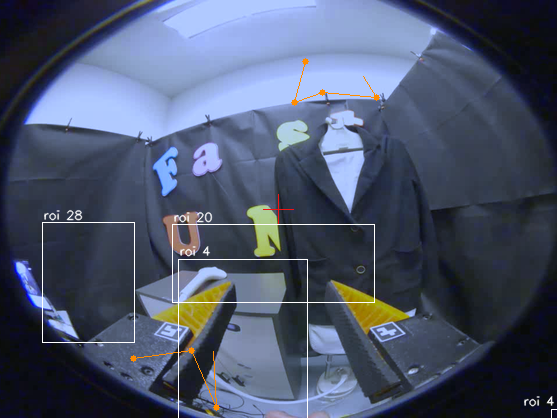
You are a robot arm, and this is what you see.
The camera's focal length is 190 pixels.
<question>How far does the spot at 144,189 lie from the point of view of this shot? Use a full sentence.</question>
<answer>From where the picture was taken, the spot at 144,189 is about 90.5 centimetres away.</answer>
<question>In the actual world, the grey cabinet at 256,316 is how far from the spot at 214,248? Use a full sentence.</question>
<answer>As the crow flies, the grey cabinet at 256,316 to the spot at 214,248 is 53.4 centimetres.</answer>
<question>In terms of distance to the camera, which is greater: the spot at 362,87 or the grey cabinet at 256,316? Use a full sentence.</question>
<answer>Depth comparison of the spot at 362,87 and the grey cabinet at 256,316: the farther is the spot at 362,87.</answer>
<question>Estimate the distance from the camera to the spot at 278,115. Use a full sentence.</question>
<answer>The camera is separated from the spot at 278,115 by 82.1 centimetres.</answer>
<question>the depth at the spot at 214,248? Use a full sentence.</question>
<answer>The range from the camera to the spot at 214,248 is 83.3 centimetres.</answer>
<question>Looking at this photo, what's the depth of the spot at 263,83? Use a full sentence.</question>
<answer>The spot at 263,83 lies at roughly 90.8 centimetres from the camera.</answer>
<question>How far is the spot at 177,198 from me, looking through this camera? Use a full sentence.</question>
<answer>The distance from the camera to the spot at 177,198 is 88.0 centimetres.</answer>
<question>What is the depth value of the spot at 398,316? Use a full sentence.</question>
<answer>The distance between the lens and the spot at 398,316 is 7.1 centimetres.</answer>
